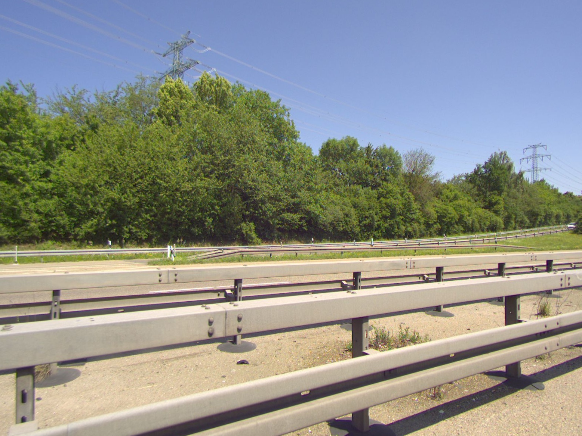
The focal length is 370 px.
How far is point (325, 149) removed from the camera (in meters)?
54.5

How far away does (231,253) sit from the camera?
2291 cm

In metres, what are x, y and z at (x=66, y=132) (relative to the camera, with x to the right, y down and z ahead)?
(-20.61, -7.57, 33.32)

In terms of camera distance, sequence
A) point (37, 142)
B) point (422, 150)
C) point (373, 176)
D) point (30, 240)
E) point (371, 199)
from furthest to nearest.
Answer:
point (422, 150)
point (373, 176)
point (371, 199)
point (37, 142)
point (30, 240)

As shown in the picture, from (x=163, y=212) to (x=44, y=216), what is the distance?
9.07 m

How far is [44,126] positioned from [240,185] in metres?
16.5

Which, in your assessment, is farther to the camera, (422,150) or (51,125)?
(422,150)

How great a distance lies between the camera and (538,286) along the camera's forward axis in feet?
12.9

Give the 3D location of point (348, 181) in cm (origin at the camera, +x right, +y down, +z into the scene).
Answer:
(875, -532, 5688)

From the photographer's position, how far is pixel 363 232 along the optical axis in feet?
167

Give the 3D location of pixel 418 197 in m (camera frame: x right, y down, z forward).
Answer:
(21.01, -3.23, 61.41)

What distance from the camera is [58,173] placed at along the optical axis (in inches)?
1093

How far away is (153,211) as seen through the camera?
3438 cm

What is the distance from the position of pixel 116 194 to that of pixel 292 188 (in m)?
19.0

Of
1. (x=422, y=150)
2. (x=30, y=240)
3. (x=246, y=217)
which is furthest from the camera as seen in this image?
(x=422, y=150)

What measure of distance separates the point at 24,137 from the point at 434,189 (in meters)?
61.6

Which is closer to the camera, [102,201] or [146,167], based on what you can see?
[102,201]

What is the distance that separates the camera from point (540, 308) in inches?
264

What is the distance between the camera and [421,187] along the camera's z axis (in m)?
58.8

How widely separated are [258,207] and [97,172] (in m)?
15.1

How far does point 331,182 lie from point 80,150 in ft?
109

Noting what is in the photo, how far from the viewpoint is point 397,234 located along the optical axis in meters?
56.7
